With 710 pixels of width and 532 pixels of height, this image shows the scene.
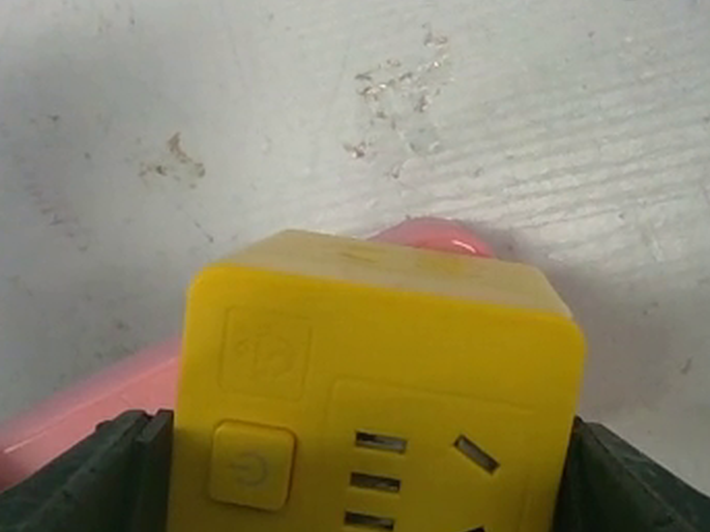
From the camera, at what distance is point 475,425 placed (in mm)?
129

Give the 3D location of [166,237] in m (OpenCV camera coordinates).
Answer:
(-0.054, -0.008, 0.262)

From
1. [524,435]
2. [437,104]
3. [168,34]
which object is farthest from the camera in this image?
[168,34]

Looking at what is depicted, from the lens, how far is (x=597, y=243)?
21.7 centimetres

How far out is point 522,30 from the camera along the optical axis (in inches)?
8.78

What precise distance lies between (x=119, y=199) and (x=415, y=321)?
16.2cm

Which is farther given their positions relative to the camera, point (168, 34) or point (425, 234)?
point (168, 34)

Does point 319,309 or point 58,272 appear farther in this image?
point 58,272

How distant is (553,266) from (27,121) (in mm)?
166

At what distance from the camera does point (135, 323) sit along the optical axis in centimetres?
26.7

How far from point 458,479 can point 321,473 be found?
0.020m

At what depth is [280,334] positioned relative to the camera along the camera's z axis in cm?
13.1

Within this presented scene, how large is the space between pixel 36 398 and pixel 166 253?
6.7cm

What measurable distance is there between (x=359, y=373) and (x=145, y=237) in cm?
15.0

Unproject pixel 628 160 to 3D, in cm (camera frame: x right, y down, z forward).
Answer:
(6.5, -2.5, 21.4)

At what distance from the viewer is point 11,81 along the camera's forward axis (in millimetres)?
282

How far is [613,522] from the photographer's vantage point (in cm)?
10.7

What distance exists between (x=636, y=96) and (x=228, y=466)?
0.448 feet

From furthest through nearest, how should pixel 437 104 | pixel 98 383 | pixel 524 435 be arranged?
1. pixel 437 104
2. pixel 98 383
3. pixel 524 435

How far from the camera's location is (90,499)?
10.4 cm

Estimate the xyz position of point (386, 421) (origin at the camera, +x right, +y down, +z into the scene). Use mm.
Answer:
(5, 23, 130)

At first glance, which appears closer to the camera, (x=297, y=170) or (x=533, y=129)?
(x=533, y=129)

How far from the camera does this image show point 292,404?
0.132 m
